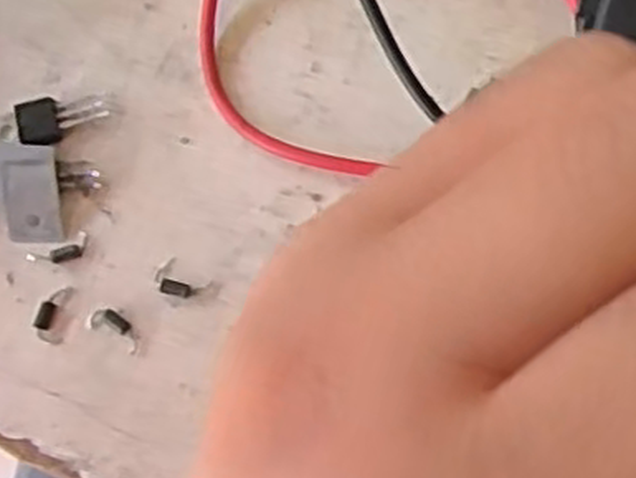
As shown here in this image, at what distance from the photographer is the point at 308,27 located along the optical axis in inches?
8.83

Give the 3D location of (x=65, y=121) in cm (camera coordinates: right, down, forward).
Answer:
(-5.7, -2.7, 22.2)

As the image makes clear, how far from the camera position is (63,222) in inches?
8.58

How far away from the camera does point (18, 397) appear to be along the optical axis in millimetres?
210

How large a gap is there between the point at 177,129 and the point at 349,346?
146 mm

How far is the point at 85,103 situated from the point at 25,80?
1.6 cm

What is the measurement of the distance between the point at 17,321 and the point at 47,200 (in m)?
0.03

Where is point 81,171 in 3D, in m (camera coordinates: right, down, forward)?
(-0.053, -0.015, 0.219)

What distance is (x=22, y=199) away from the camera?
21.6 centimetres

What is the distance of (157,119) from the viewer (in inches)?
8.69

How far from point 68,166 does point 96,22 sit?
3.7 cm

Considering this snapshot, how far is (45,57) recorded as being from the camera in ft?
0.75

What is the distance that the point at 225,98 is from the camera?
22.2 centimetres

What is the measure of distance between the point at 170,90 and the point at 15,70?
3.7cm

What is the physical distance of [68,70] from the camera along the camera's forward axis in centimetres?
22.9

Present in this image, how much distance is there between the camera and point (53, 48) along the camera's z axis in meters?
0.23

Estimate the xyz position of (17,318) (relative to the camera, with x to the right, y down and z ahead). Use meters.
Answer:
(-0.066, 0.018, 0.214)
